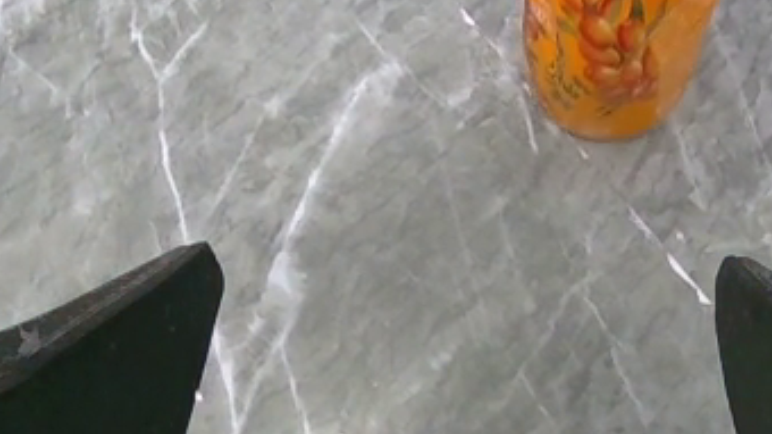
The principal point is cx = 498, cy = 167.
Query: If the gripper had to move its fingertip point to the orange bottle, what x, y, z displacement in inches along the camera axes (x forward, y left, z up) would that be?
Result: (4.6, -1.6, 2.1)
